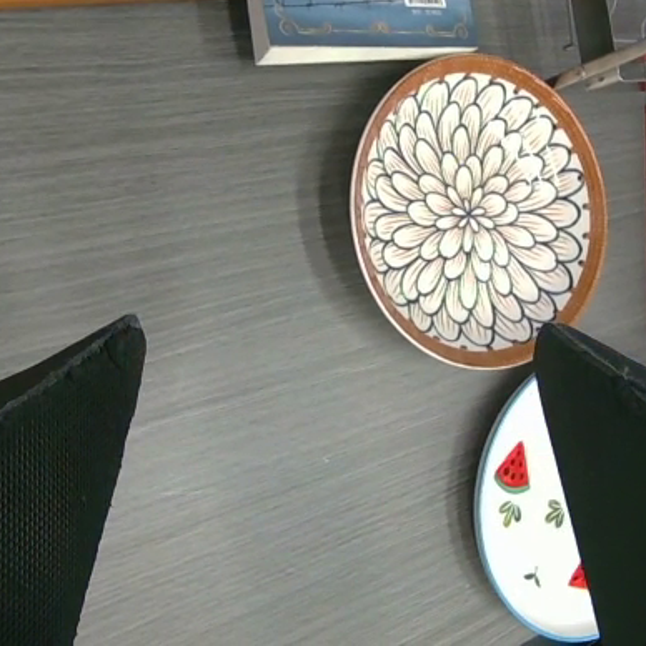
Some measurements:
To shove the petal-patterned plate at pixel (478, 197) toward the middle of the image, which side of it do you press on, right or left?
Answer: right
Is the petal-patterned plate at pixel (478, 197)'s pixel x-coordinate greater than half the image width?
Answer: yes
